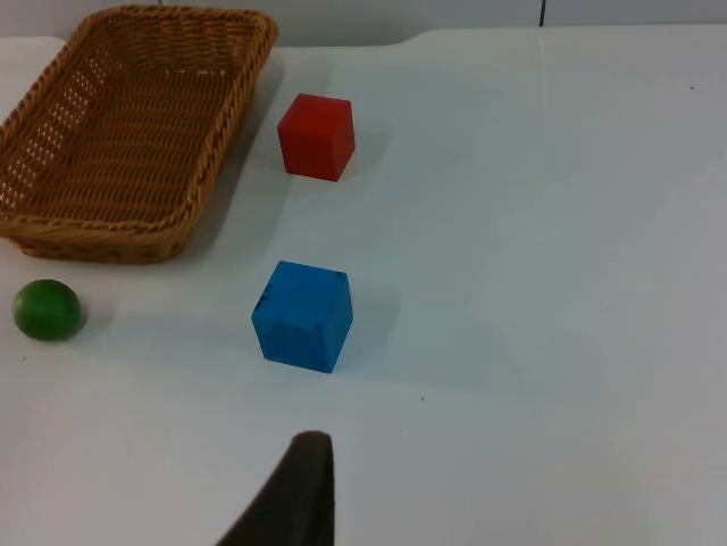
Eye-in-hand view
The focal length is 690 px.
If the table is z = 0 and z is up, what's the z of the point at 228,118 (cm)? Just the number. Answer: 5.8
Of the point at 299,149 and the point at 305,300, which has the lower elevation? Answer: point at 299,149
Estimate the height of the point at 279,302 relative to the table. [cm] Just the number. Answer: 4.9
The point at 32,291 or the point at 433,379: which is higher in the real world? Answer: point at 32,291
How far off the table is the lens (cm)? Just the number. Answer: 38.4
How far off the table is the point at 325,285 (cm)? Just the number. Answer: 5.0
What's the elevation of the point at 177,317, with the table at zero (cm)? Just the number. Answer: 0.0
